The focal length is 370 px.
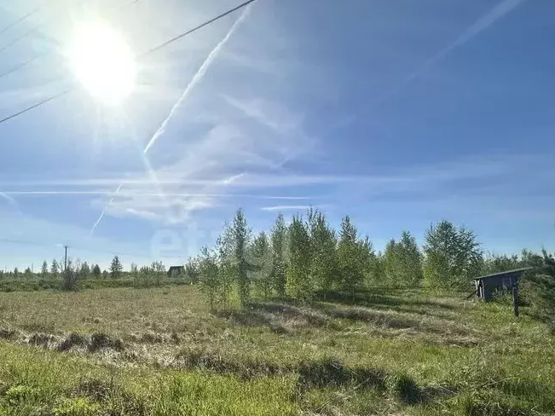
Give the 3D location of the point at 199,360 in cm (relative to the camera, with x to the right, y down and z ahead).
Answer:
(-209, 410, 928)

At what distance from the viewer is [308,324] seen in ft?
61.5

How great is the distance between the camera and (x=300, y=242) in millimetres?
31080

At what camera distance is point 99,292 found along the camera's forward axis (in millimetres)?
45476

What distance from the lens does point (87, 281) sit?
64855mm

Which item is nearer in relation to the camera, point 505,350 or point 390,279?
point 505,350

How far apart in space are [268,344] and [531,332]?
34.7ft

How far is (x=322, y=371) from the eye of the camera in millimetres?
8221

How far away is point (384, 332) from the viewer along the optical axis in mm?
15851

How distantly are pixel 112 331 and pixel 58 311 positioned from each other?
35.1 feet

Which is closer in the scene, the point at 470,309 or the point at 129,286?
the point at 470,309

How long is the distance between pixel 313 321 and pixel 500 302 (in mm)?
17782

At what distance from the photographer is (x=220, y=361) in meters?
9.08

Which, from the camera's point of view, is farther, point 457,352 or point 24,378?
point 457,352

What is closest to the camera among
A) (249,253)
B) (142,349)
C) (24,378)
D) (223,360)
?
(24,378)

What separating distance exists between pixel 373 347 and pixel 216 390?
7.44 meters

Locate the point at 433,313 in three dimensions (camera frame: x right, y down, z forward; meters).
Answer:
(9.14, 6.58, 23.42)

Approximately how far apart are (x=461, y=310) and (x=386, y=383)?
20.8 m

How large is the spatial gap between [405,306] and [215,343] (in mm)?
19201

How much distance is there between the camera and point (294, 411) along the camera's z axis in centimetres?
551

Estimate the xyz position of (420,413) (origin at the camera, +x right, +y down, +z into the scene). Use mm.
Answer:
(2155, 3201, 5776)

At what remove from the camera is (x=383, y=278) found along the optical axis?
50.6 meters

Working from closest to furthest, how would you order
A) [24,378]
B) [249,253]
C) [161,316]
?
1. [24,378]
2. [161,316]
3. [249,253]
